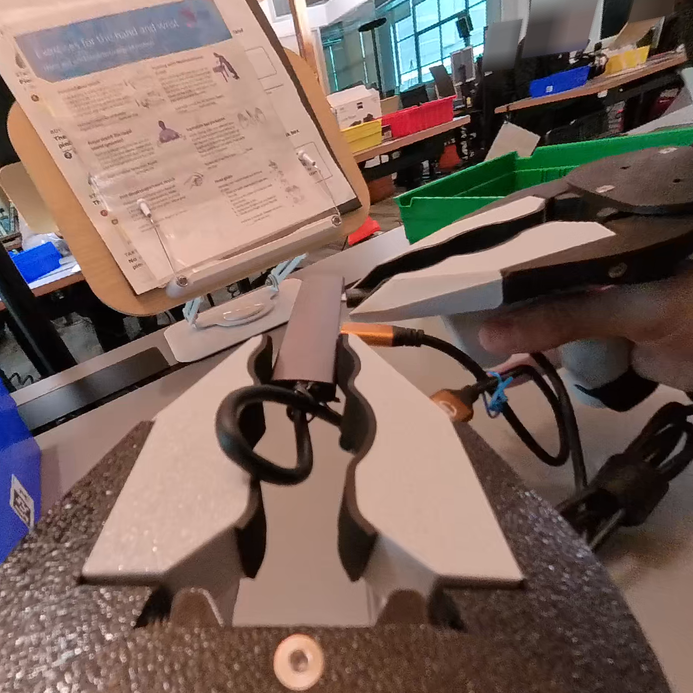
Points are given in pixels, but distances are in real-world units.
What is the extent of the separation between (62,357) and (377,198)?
183.98 inches

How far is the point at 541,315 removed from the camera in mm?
183

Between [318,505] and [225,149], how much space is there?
392 mm

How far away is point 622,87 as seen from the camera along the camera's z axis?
10.485ft

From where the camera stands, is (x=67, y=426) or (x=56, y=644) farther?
(x=67, y=426)

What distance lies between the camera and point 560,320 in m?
0.18

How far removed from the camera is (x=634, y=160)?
20.4cm

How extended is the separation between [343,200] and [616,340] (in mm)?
365

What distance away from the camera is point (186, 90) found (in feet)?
1.46

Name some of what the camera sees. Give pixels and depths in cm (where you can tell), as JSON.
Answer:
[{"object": "flat grey hub", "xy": [311, 329], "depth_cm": 15.1}, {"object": "document stand", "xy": [185, 136], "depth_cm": 43.5}, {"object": "green bin", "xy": [499, 193]}]

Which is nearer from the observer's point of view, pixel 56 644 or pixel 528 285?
pixel 56 644

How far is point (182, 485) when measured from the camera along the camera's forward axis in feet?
0.24

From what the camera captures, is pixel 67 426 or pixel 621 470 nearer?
pixel 621 470

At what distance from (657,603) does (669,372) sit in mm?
98

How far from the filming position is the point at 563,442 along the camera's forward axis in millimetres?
223

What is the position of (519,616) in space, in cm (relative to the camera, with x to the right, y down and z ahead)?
(2.5, 3.9, 5.8)

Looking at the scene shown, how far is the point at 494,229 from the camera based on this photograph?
0.663 ft

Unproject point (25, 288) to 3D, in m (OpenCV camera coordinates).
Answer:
(-0.568, -0.102, 0.667)
